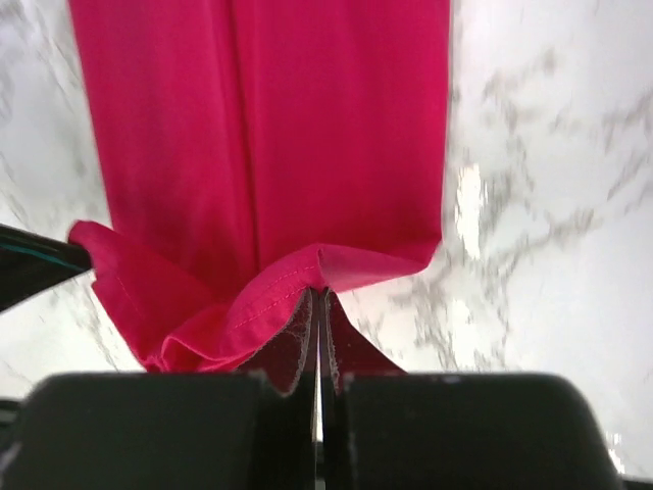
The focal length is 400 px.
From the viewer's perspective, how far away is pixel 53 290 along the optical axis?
1.004 ft

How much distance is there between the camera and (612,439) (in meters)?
0.239

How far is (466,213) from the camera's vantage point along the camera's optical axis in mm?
224

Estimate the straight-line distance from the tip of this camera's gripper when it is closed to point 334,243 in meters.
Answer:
0.092

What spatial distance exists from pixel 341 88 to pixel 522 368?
19.6 centimetres

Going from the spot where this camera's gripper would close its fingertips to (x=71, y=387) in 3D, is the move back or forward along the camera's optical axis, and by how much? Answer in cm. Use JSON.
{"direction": "back", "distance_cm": 11.5}

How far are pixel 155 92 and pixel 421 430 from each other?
0.866 ft

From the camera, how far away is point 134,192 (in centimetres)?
26.5

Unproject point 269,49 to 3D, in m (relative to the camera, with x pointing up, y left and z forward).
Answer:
(0.108, 0.030, 0.217)

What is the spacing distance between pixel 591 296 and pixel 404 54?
0.167 m

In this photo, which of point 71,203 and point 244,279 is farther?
point 71,203

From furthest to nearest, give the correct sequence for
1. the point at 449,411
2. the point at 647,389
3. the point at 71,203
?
the point at 71,203 → the point at 647,389 → the point at 449,411

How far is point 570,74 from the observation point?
0.195 metres

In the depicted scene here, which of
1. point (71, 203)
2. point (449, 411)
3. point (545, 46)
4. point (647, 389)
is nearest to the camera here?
point (449, 411)

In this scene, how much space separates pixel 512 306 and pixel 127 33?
0.281 meters

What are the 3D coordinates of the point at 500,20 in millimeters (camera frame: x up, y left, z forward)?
(112, -87, 196)

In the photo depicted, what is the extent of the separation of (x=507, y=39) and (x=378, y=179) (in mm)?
94

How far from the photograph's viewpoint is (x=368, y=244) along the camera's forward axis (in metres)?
0.233

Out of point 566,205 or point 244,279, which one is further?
point 244,279

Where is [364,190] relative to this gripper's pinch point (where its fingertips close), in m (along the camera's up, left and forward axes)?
(0.052, -0.025, 0.079)

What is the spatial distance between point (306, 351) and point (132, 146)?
8.85 inches

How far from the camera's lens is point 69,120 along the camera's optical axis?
26.4cm

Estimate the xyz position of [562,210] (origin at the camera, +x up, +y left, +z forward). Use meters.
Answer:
(0.019, -0.128, 0.212)

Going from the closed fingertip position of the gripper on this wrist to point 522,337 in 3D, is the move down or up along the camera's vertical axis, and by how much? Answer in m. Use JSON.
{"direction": "down", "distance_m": 0.033}

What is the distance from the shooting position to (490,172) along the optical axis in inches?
8.48

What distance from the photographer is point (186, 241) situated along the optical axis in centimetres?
26.2

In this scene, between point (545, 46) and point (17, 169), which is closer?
point (545, 46)
